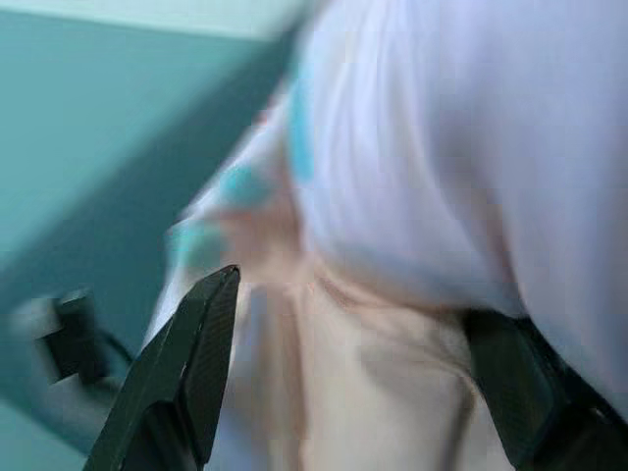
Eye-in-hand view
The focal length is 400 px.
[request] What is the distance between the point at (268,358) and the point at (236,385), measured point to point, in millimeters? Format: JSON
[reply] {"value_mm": 12}
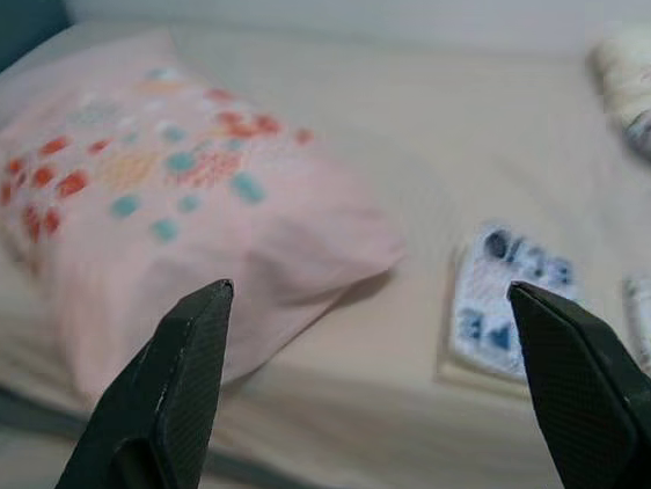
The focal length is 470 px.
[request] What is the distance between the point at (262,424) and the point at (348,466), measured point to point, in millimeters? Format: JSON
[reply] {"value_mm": 125}
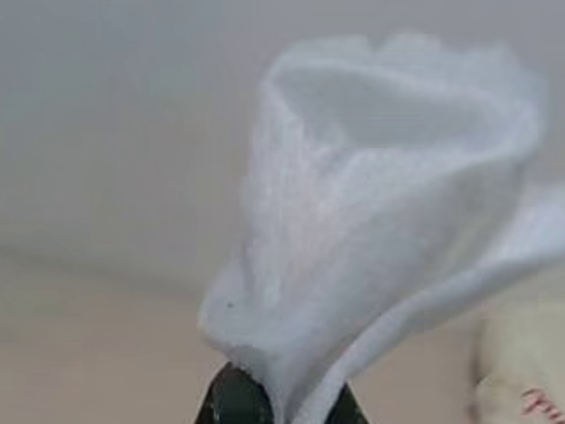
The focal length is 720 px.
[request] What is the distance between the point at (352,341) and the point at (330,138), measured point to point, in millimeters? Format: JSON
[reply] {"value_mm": 38}
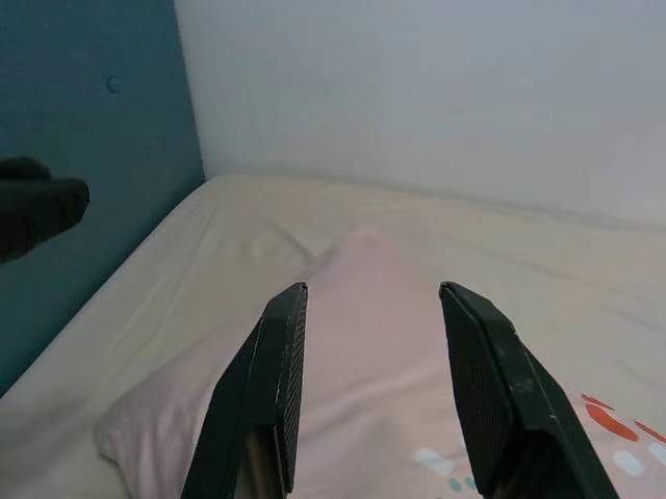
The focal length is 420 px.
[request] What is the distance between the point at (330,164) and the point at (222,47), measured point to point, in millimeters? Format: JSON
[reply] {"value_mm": 305}
